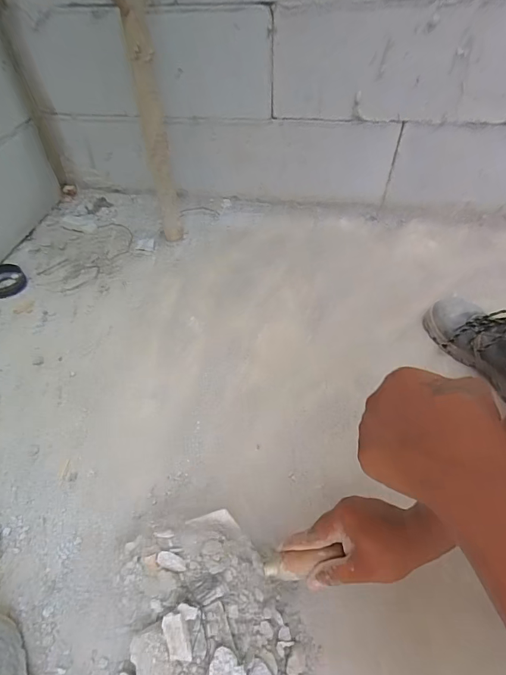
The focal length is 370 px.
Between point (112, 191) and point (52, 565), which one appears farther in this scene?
point (112, 191)

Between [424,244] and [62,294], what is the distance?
882 millimetres

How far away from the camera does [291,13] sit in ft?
2.404

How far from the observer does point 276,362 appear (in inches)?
26.95

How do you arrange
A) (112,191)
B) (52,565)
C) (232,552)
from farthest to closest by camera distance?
(112,191) > (52,565) > (232,552)

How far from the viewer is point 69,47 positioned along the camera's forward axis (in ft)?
3.104

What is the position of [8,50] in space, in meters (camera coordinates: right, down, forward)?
(-0.565, -0.659, 0.875)

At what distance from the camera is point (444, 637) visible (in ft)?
1.323

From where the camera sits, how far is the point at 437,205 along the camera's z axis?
3.302 ft

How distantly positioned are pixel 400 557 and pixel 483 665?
7.85 inches

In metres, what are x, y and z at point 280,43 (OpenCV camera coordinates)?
(0.054, -0.571, 0.741)

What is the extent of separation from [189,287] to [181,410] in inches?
12.66

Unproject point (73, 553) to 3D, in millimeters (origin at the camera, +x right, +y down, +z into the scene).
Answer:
(-230, 277, 463)

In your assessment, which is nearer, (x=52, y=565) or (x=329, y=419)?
(x=52, y=565)

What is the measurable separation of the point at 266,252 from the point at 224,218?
205mm

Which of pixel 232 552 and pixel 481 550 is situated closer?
pixel 481 550

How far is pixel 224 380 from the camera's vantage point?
0.659 m

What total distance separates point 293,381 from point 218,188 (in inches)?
26.33

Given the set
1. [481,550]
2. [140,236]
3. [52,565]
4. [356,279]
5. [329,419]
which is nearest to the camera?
[481,550]

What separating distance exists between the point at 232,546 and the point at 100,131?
3.459 ft

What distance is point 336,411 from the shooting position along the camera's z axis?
0.601 meters

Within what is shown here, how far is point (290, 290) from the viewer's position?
0.831 meters

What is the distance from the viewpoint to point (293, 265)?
35.05 inches
